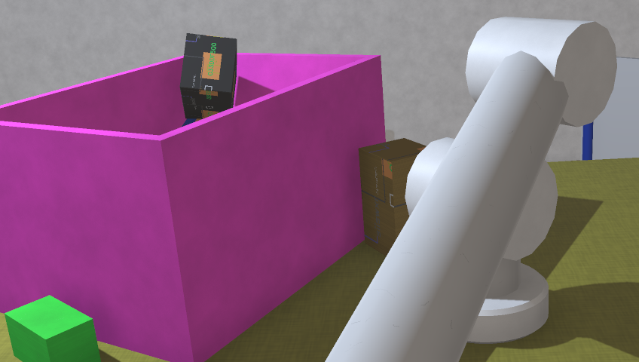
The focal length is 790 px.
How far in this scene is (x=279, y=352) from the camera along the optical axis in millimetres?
750

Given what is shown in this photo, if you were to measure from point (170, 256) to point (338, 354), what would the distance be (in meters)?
0.27

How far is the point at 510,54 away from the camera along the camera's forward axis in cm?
73.7

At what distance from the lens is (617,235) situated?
0.94 m

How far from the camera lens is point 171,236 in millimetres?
696

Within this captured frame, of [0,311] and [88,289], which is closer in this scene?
[88,289]

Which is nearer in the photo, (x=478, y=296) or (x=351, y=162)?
(x=478, y=296)

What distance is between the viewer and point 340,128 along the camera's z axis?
3.010 ft

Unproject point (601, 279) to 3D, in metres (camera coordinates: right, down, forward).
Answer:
(0.299, 0.104, 0.839)

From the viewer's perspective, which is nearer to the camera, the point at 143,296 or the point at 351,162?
the point at 143,296

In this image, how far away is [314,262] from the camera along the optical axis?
89.8 centimetres

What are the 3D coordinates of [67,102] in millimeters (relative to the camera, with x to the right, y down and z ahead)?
(-298, -93, 937)

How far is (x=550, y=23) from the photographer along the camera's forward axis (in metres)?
0.73

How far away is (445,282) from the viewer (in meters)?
0.51

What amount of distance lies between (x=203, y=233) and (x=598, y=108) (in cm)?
39.0

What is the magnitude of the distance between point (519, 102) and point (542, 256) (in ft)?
0.99

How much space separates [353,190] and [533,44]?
1.028ft
